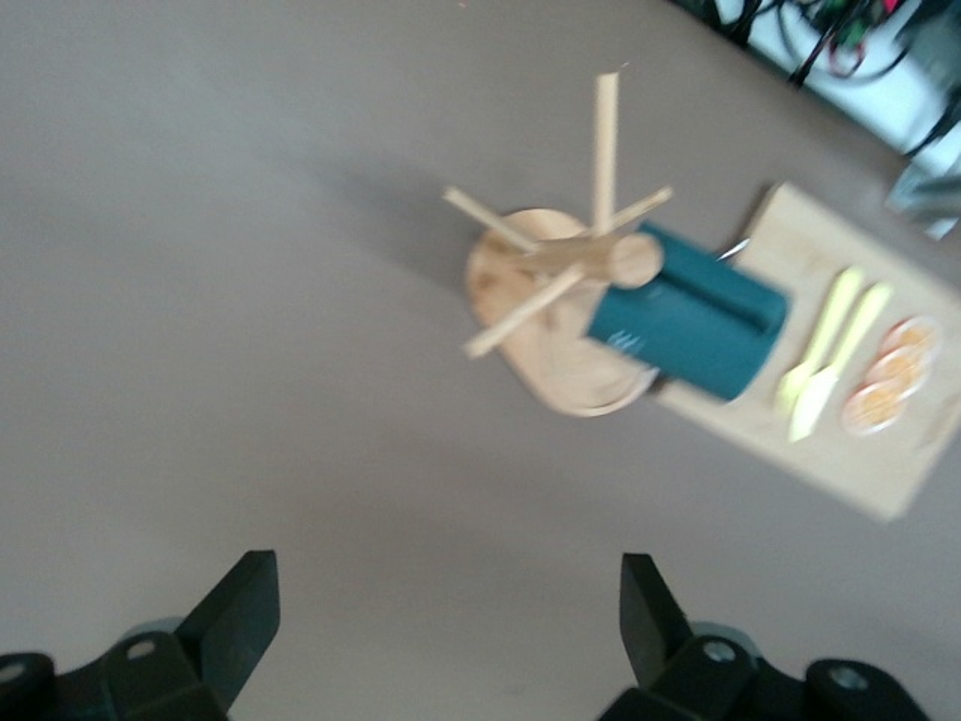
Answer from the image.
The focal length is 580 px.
### In the left-right direction, how far is the pale wooden stick at (485,341) from the fingers? Measure in metres.
right by 0.010m

### Along the line the hand is pointing, how far ahead of the fingertips does the pale wooden stick at (485,341) lie? Measure in metres.
0.136m

